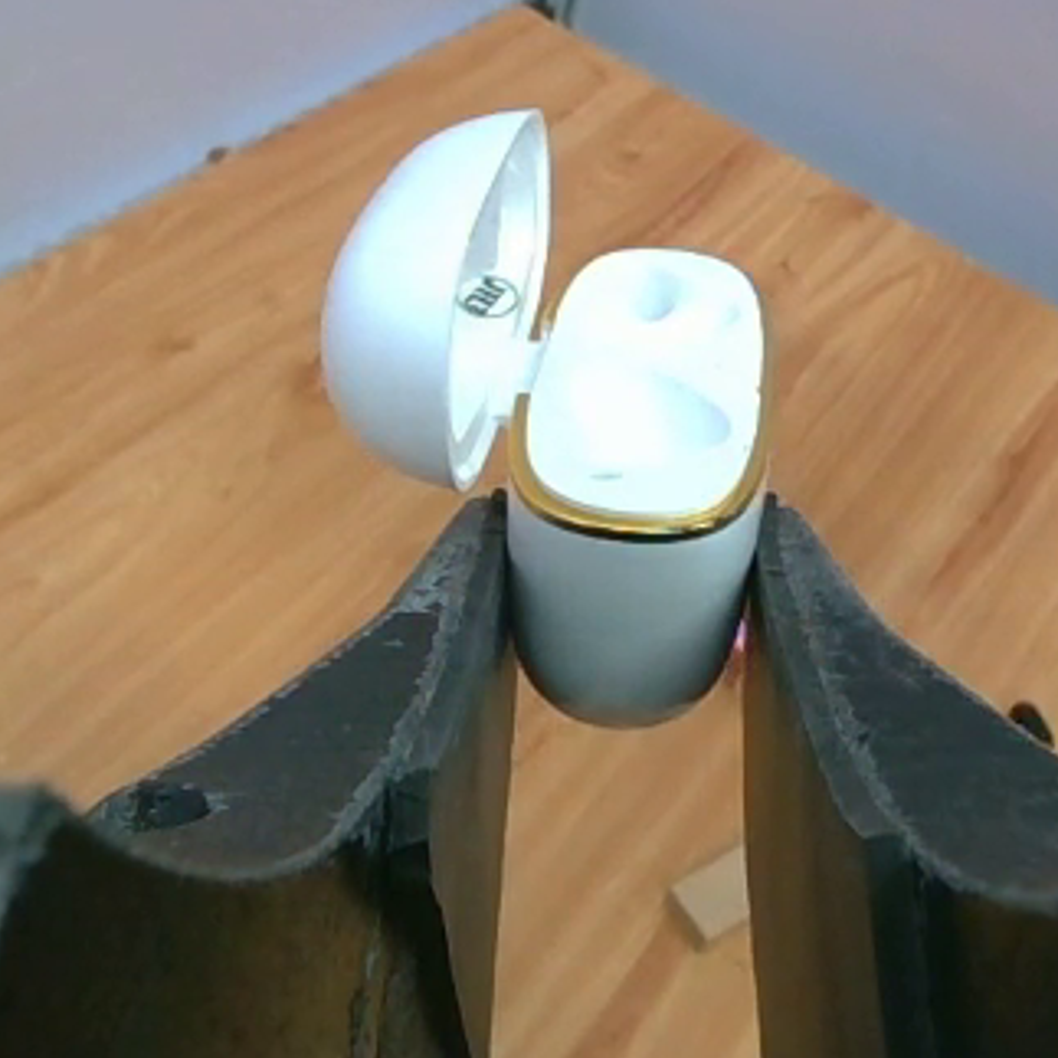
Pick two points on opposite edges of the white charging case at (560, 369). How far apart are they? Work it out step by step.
True span ≈ 5.1 cm
Endpoints: (406, 154), (739, 617)
Span in pixels = √((739 − 406)² + (617 − 154)²) = 570 px
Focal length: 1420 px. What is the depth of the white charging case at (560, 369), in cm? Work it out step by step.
Distance from the camera = focal length × true span ÷ span in pixels = 1420 × 5.1 ÷ 570 = 12.7 cm
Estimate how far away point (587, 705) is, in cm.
12.7
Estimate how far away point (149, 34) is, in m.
0.71
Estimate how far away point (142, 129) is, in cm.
73.9
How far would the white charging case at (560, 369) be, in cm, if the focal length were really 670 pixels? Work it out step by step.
Distance from the camera = focal length × true span ÷ span in pixels = 670 × 5.1 ÷ 570 = 6.0 cm
